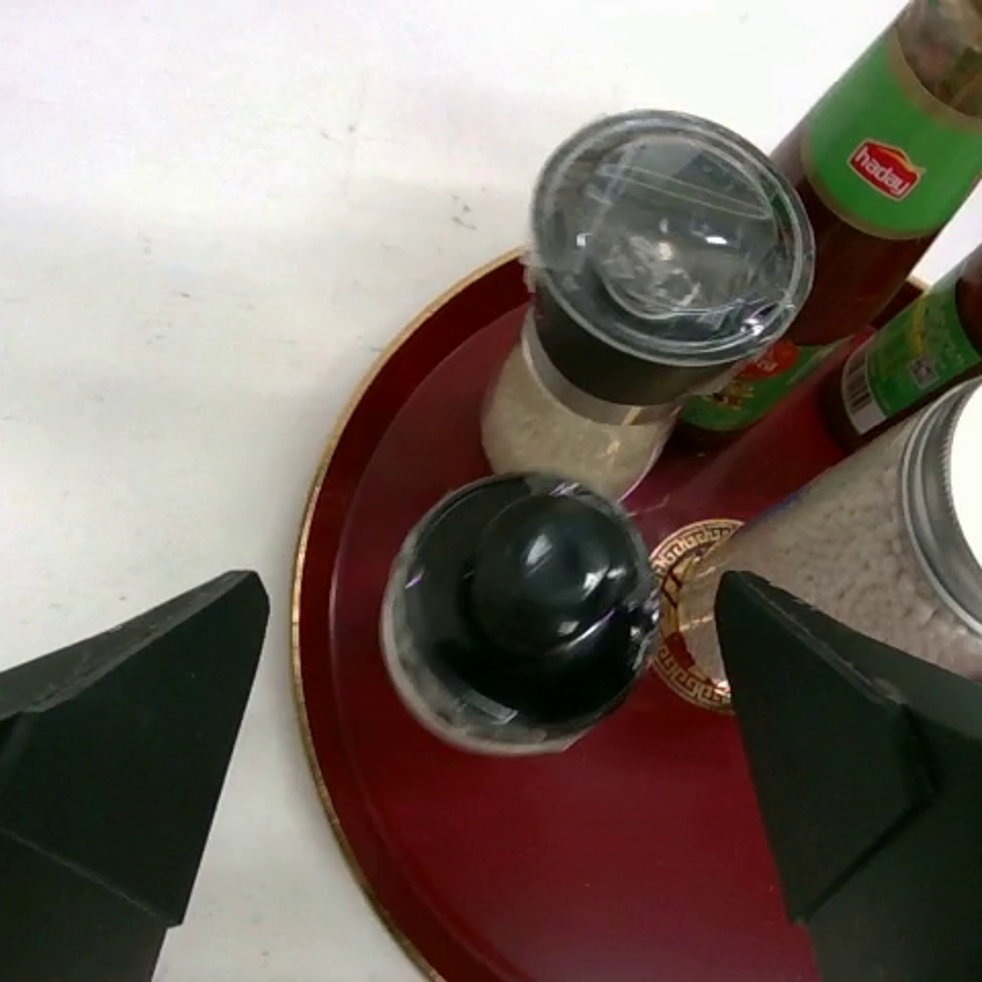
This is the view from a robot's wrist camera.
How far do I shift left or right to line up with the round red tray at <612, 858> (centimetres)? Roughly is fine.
4 centimetres right to line up with the round red tray at <612, 858>.
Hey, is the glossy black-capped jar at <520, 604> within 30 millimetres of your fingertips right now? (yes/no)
Yes.
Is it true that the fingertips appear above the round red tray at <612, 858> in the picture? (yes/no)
Yes.
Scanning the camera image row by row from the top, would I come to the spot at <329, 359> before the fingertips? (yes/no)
Yes.
